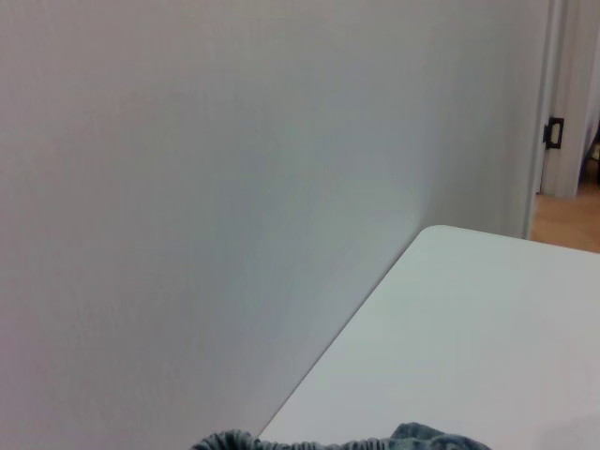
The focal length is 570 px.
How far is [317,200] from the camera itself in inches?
19.80

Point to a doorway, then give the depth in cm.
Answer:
[572,141], 194.7 cm

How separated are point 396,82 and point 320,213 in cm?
17.6

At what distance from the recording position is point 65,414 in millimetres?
320

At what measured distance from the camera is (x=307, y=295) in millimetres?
525

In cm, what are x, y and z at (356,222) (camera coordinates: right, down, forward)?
(6.4, -0.6, 57.8)

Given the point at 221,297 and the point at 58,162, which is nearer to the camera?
the point at 58,162

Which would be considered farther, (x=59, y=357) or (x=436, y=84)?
(x=436, y=84)

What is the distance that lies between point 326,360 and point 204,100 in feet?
1.029

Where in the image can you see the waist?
[373, 445]

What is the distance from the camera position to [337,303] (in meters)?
0.581

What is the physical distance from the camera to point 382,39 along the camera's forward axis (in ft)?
1.785

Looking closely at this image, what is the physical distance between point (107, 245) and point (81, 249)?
0.056ft

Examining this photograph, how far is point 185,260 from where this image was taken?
37.3cm

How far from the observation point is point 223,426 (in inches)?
17.84

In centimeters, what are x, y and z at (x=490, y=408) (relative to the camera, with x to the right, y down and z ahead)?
(17.1, 15.6, 50.1)

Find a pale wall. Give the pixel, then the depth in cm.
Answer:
(187, 187), 36.1 cm

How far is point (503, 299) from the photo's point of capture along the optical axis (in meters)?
0.620

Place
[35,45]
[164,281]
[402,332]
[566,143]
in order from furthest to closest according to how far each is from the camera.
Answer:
[566,143]
[402,332]
[164,281]
[35,45]

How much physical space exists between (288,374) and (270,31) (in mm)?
300
